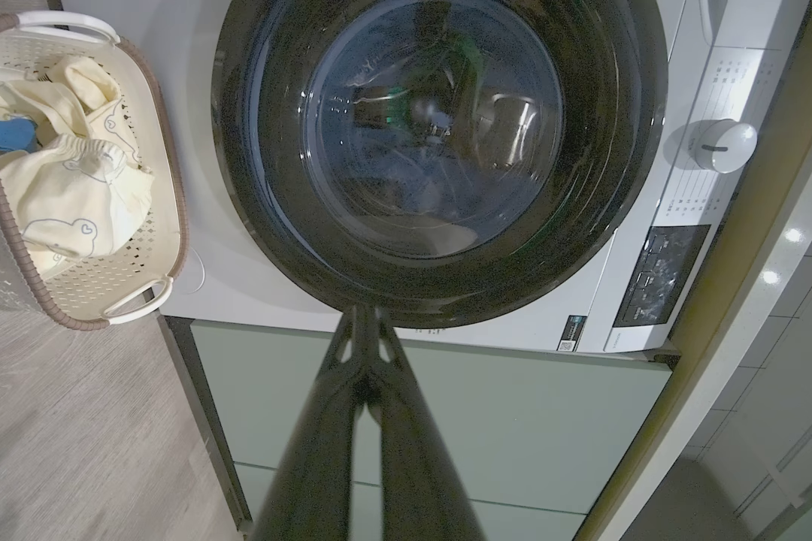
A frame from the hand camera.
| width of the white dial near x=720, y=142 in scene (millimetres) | 63 |
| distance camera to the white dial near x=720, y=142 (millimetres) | 365 |
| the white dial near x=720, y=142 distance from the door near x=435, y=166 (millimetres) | 299 |
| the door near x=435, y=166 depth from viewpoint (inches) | 18 |
